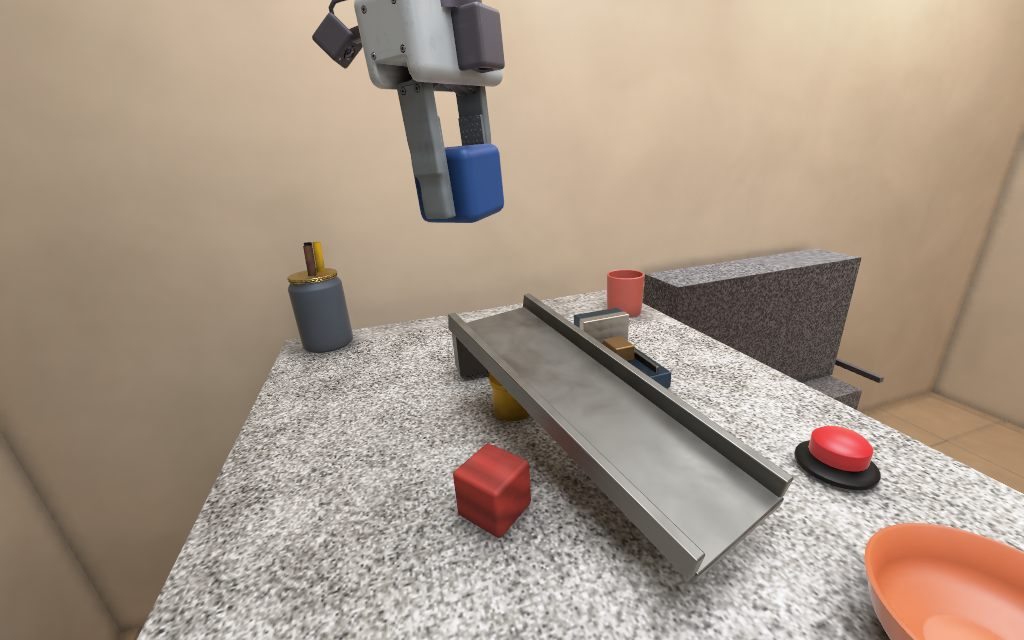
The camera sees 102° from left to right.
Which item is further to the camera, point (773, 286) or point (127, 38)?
point (773, 286)

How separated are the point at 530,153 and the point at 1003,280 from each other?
218.3 centimetres

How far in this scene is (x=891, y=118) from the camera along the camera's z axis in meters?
1.430

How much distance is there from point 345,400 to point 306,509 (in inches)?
9.29

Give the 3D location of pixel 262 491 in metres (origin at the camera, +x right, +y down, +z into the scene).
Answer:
(-0.302, 0.208, 0.502)

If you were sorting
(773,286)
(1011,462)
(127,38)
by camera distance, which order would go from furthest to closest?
1. (1011,462)
2. (773,286)
3. (127,38)

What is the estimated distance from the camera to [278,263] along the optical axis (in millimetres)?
1004

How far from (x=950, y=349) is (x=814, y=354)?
3.939 ft

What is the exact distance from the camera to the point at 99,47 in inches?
31.07

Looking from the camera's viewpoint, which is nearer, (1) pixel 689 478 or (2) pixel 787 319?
(1) pixel 689 478

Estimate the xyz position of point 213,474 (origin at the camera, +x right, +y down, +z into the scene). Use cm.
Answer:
(-80.9, 41.9, 112.5)

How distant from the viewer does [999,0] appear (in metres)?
1.403

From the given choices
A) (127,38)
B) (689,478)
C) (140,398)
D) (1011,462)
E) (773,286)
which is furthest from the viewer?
(1011,462)

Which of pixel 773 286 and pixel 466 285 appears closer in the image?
pixel 466 285

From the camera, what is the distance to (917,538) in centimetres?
34.5

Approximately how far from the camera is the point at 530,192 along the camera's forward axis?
113.3 centimetres

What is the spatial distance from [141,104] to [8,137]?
236 mm

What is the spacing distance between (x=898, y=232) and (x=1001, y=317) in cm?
71.4

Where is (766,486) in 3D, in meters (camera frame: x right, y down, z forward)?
(0.237, 0.155, 0.386)

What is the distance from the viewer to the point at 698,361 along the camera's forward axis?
746 millimetres

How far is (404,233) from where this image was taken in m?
1.069

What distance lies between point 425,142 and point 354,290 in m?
0.863

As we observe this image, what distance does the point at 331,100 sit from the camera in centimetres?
92.8
